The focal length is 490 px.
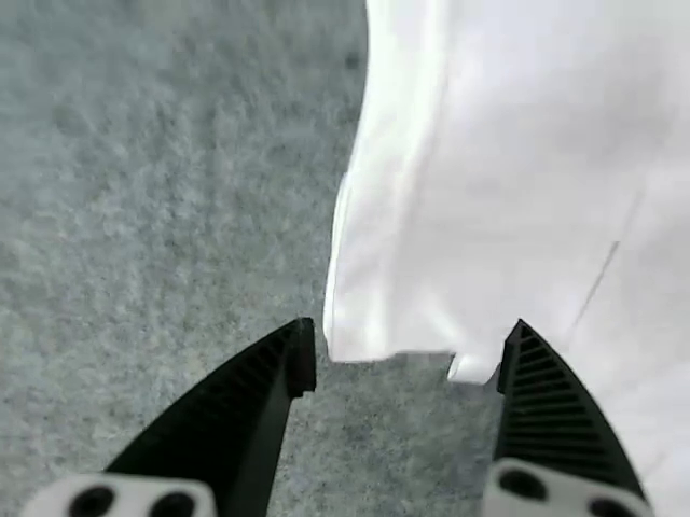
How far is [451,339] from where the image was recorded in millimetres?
165

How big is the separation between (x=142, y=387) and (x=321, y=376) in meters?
0.066

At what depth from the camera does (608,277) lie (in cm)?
15.8

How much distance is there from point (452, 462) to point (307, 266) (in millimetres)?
97

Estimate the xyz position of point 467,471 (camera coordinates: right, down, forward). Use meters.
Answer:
(0.052, 0.084, 0.191)

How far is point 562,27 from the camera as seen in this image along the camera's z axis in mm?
135

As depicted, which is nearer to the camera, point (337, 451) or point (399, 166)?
point (399, 166)

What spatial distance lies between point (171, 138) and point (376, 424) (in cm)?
12.4

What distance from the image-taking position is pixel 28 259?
16.4cm

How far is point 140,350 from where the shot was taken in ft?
0.575

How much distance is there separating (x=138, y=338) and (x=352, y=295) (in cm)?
7.8

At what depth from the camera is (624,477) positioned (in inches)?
3.02

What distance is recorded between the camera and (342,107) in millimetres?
144

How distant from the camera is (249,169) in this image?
151 mm

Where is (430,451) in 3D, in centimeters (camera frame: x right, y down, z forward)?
(3.8, 7.6, 18.8)

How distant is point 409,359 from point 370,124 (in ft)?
0.274

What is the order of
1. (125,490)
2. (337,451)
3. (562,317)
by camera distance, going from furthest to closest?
(337,451) → (562,317) → (125,490)

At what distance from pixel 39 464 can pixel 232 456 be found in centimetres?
15.7

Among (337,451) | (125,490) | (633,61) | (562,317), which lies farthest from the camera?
(337,451)

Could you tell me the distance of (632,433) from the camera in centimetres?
17.6

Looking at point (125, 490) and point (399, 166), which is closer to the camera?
point (125, 490)

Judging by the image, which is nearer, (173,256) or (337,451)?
(173,256)

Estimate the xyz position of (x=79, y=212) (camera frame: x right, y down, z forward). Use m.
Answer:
(-0.081, -0.013, 0.157)
